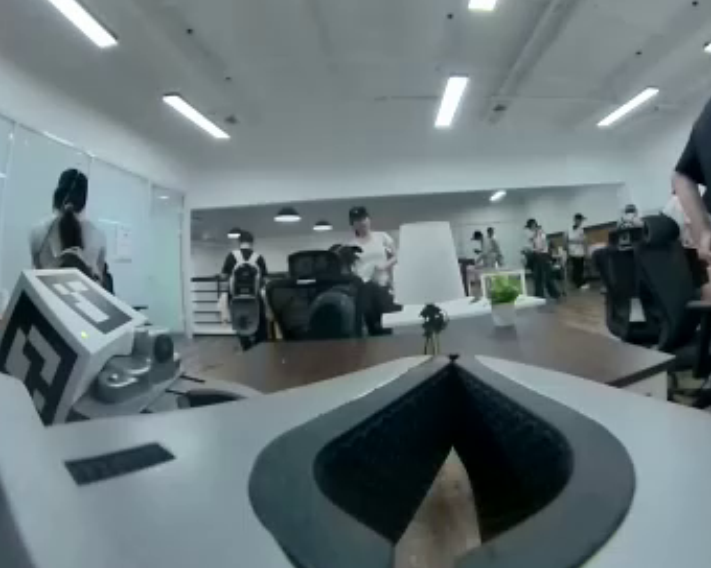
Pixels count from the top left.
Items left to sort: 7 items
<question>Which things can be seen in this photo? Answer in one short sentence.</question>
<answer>There are people, desks, office chairs, a small plant, ceiling lights, glass panels and a patterned cube in view.</answer>
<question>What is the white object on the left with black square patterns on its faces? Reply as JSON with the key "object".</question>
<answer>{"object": "marker cube"}</answer>
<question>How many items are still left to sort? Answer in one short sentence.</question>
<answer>There are 7 items left to sort.</answer>
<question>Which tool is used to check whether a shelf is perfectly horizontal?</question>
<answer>A spirit level</answer>
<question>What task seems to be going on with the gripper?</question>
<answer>Unclear; gripper held near a desk</answer>
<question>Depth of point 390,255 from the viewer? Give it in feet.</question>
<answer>About 9.4 ft</answer>
